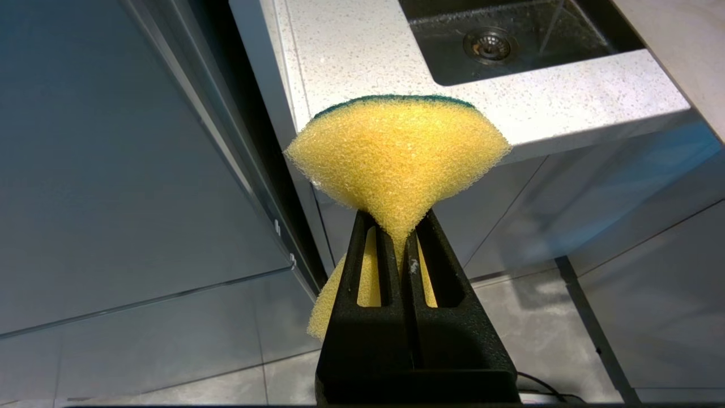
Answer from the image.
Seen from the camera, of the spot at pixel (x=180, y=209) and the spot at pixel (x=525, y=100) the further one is the spot at pixel (x=525, y=100).
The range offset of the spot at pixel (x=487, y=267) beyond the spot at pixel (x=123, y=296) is 0.65 meters.
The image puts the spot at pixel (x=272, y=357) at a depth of 1.01 meters.
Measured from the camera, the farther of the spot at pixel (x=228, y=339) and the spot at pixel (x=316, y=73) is the spot at pixel (x=228, y=339).
